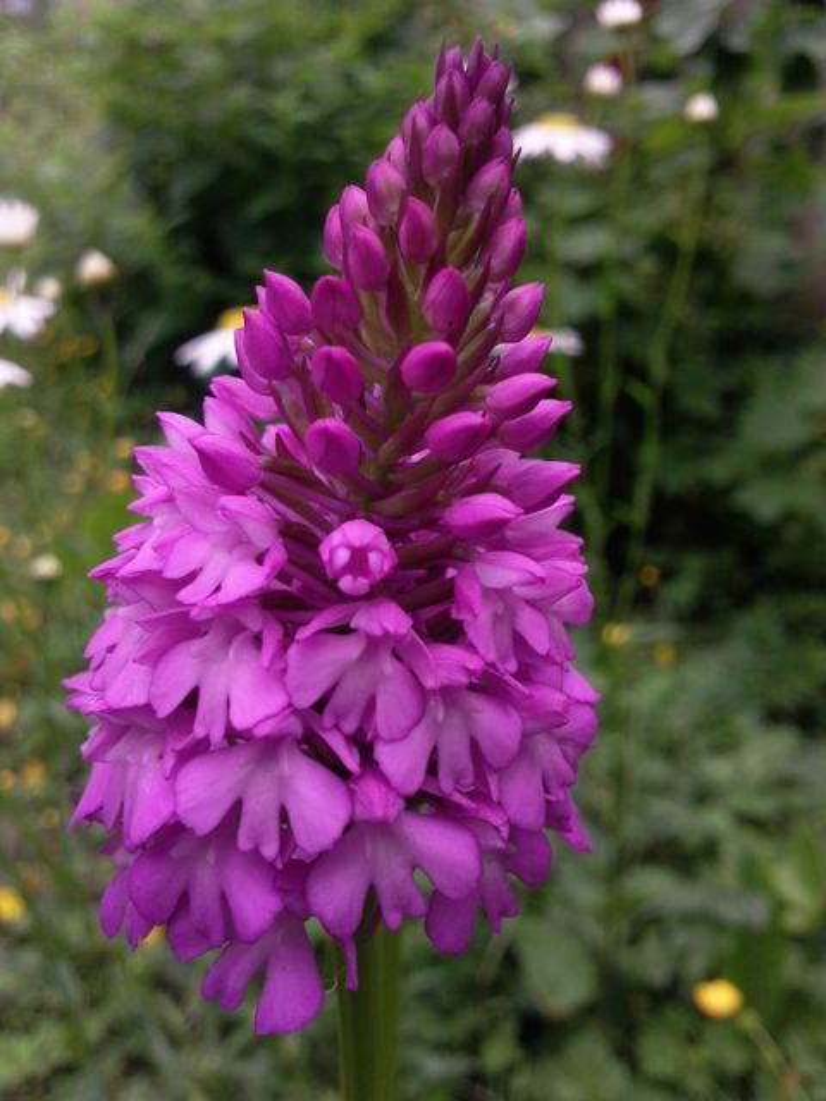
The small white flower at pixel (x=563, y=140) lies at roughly 53.9 centimeters from the camera.
